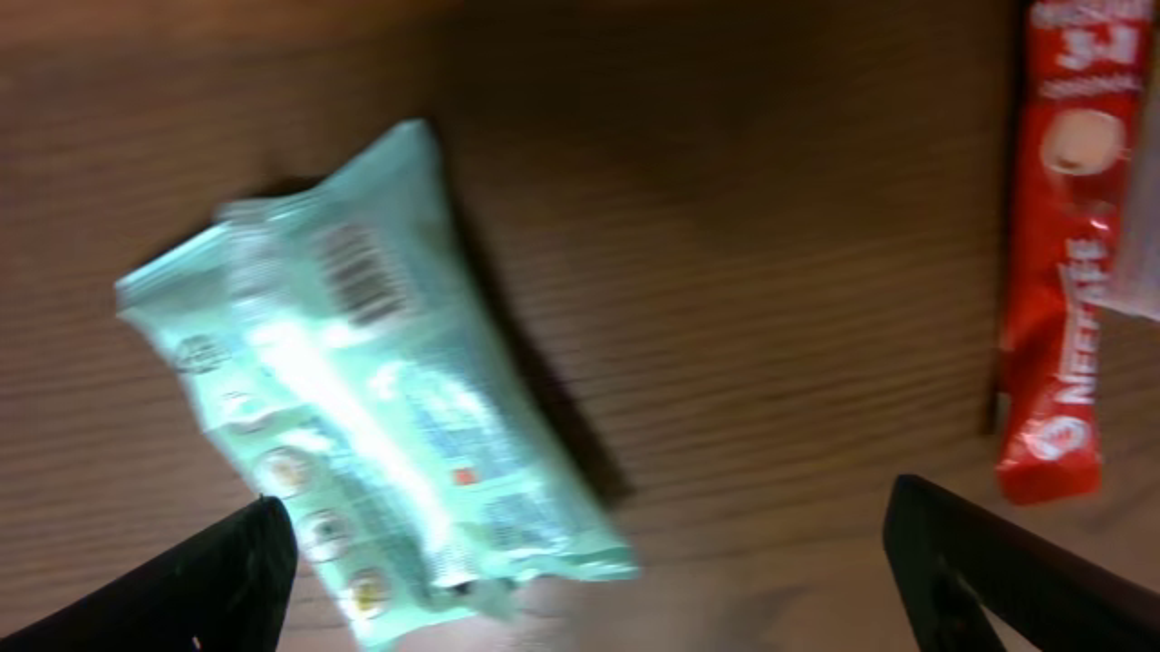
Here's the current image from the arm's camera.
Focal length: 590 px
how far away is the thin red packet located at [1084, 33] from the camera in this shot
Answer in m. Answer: 0.145m
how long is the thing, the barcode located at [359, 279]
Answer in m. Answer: 0.024m
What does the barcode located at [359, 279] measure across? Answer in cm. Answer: 1.4cm
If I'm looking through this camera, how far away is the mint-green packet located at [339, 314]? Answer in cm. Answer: 13.4cm
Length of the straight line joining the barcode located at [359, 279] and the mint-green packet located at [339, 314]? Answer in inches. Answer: 0.4in
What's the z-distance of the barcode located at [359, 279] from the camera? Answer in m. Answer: 0.134m
